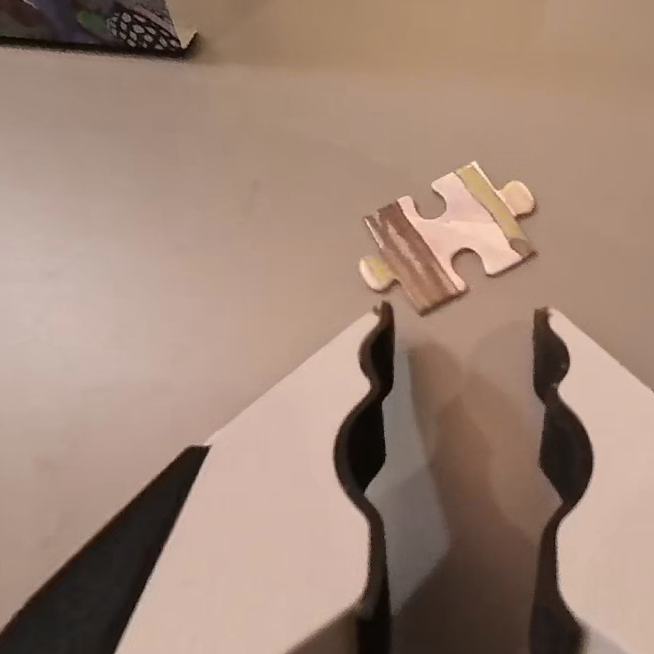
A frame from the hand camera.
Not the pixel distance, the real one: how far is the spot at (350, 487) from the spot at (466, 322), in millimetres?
81 mm
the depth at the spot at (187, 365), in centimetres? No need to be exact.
17 cm
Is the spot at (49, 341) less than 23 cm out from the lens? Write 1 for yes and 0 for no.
1
